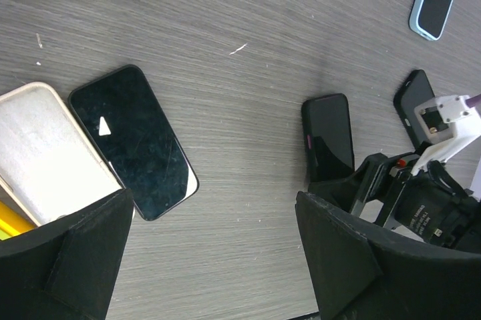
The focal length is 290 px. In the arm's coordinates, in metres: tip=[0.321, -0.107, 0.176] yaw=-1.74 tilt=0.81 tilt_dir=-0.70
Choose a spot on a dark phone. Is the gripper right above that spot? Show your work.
Dark phone: at (115, 107)
Where the gripper would land: (140, 151)
Offset right in the picture ≈ -0.021 m
Offset up in the picture ≈ 0.043 m
Picture right, in the arm's axes = (cos(yaw), sin(yaw)) = (cos(-1.74), sin(-1.74)) = (-0.168, -0.986)
Picture up, in the arm's axes = (-sin(yaw), cos(yaw)) = (0.986, -0.168)
Move = offset right × picture right + offset up × picture up = -0.021 × (-0.168, -0.986) + 0.043 × (0.986, -0.168) = (0.046, 0.013) m
Target = tip + move = (0.321, -0.107) + (0.046, 0.013) = (0.367, -0.094) m
Length of the move = √(0.046² + 0.013²) = 0.048 m
Lined up (within 0.02 m)? 0.048 ≥ 0.02, so no
